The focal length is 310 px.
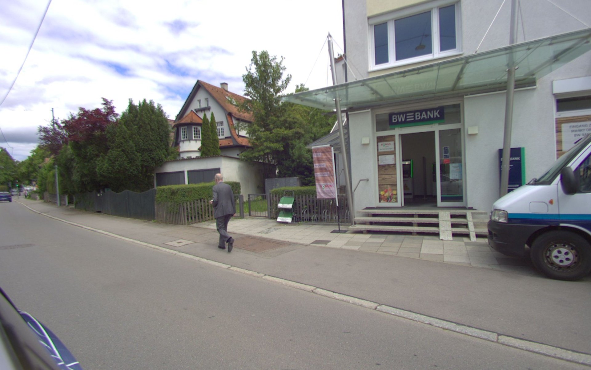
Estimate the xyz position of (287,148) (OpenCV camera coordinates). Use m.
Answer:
(-0.23, -2.08, 18.80)

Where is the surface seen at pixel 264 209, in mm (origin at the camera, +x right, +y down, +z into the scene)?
(-1166, 1091, 13351)

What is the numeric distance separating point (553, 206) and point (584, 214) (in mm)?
315

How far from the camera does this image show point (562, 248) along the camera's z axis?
13.3 feet

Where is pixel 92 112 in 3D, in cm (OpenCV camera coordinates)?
(-1067, -371, 1650)

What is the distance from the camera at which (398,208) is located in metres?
8.57

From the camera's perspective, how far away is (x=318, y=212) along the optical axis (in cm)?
1020

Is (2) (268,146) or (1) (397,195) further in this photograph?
(2) (268,146)

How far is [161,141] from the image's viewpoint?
58.9 ft

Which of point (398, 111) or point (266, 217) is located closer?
point (398, 111)

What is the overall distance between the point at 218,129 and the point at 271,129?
1094 centimetres

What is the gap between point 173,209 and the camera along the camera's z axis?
11199 mm

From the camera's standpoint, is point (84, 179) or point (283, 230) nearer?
point (283, 230)

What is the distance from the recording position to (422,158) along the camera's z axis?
13.2 metres

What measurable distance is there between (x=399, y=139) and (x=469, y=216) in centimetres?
306

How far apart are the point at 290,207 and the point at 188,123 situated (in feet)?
66.9

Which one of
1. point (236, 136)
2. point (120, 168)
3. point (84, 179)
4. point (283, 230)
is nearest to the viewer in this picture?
point (283, 230)

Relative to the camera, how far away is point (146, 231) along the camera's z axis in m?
10.2

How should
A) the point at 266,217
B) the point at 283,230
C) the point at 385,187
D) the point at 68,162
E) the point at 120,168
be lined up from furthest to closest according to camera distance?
the point at 68,162, the point at 120,168, the point at 266,217, the point at 385,187, the point at 283,230

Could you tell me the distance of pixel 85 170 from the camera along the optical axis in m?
16.8

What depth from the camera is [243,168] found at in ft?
59.7

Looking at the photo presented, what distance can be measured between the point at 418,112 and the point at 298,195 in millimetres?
4434

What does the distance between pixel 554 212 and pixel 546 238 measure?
0.35 meters
